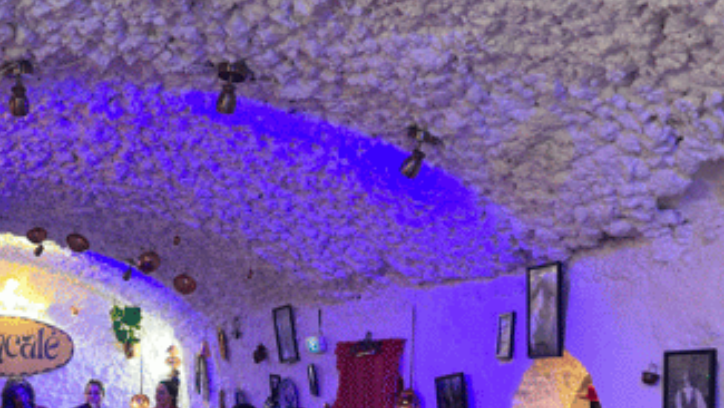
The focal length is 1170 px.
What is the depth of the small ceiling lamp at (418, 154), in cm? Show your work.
Endpoints: (430, 131), (401, 174)
Real size ≈ 23.5 cm
Size in the image = √((430 - 401)² + (174 - 131)²) = 52 px
Distance from the camera = focal length · real size / size in the image = 1170 · 23.5 / 52 = 528.8 cm
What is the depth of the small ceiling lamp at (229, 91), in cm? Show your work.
Endpoints: (230, 60), (230, 115)
Real size ≈ 23.2 cm
Size in the image = 115 - 60 = 55 px
Distance from the camera = focal length · real size / size in the image = 1170 · 23.2 / 55 = 493.5 cm
